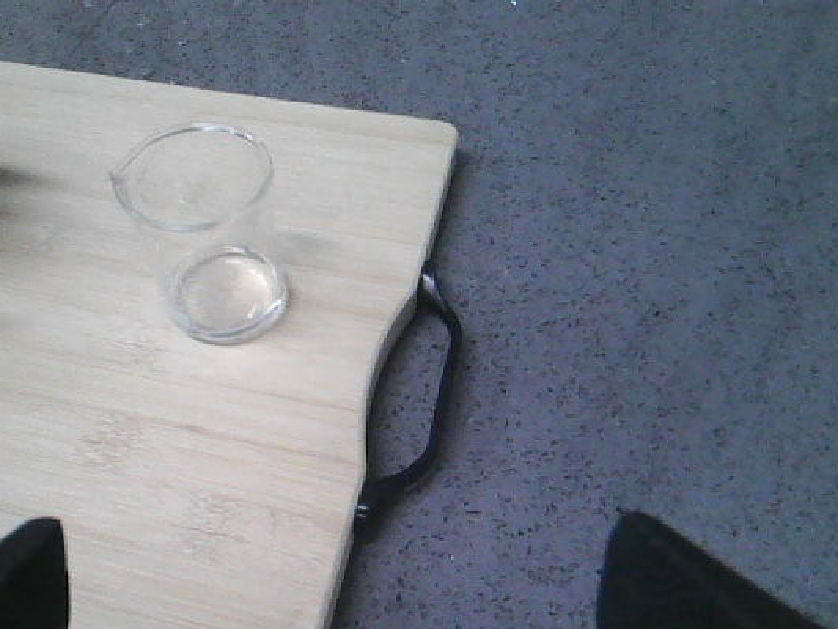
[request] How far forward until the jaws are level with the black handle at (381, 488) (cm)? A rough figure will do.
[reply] 11 cm
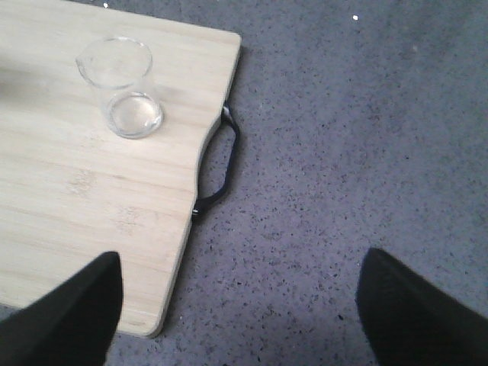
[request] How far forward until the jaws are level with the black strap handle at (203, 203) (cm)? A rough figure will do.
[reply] 15 cm
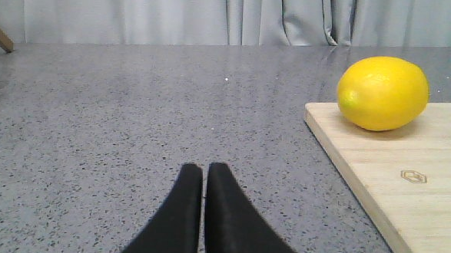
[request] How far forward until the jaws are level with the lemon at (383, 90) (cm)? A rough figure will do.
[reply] 19 cm
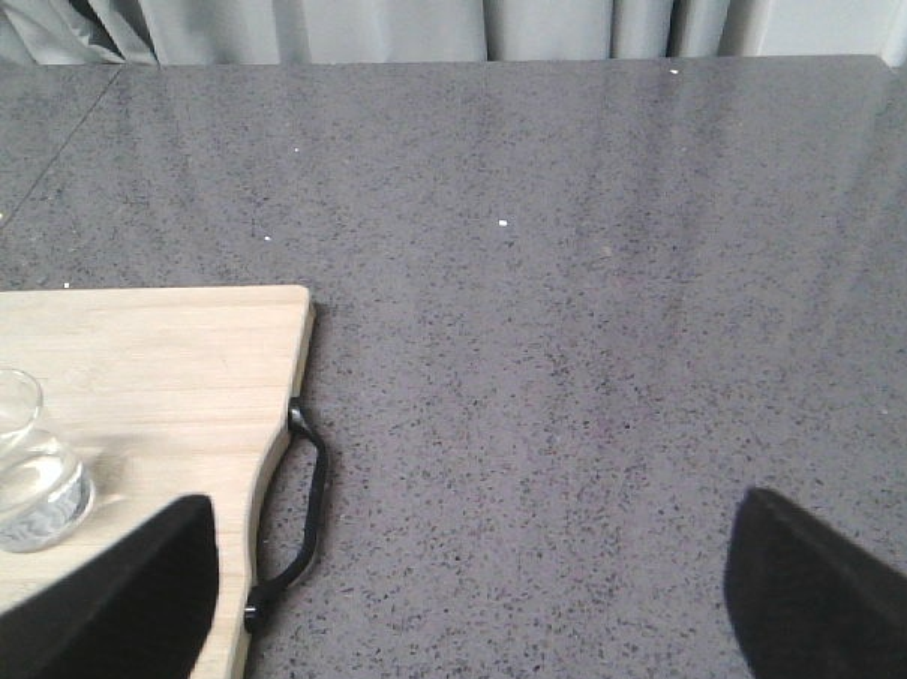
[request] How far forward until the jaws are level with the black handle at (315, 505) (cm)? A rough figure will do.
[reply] 17 cm
